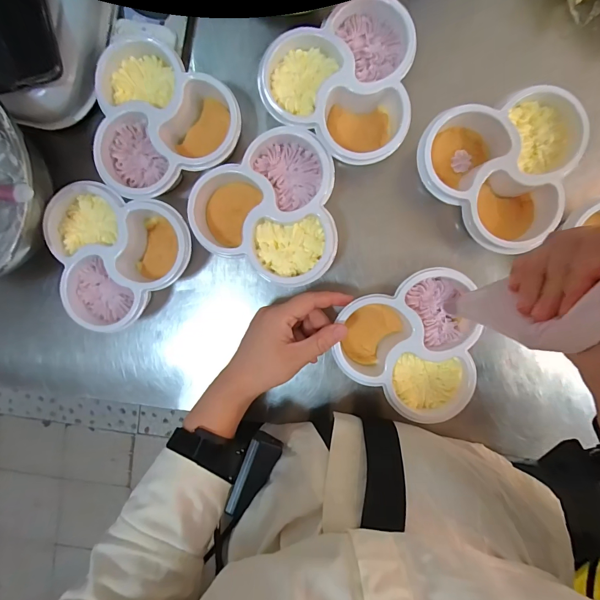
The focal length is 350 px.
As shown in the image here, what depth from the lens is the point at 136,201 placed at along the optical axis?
0.33 meters

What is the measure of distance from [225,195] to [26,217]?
0.567 feet

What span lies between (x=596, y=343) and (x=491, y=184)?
211mm

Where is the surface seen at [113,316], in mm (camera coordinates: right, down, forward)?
(-189, 17, 352)

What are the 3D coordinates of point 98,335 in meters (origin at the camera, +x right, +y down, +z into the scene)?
(-0.224, 0.039, 0.383)

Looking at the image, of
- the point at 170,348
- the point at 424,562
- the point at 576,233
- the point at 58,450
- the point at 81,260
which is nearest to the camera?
the point at 424,562

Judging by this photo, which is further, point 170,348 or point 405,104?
point 170,348

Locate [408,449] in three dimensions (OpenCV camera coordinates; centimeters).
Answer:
(9.3, 12.8, 29.6)

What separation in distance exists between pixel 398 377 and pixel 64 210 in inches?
14.45

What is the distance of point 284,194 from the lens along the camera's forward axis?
0.33m

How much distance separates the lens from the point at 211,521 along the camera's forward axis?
290 mm

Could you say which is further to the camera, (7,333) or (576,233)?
(7,333)

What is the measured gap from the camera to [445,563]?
166 mm

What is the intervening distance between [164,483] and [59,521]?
1336mm

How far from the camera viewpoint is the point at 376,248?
14.33 inches

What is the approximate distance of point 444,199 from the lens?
31.7 cm

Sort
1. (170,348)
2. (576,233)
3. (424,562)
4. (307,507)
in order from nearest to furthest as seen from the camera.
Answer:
(424,562)
(576,233)
(307,507)
(170,348)

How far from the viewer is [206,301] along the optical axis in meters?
0.39

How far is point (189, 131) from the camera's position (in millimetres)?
349

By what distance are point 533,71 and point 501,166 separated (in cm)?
18.2

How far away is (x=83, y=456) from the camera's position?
3.904ft

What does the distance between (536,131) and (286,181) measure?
0.772 feet

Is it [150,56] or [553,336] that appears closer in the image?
[553,336]
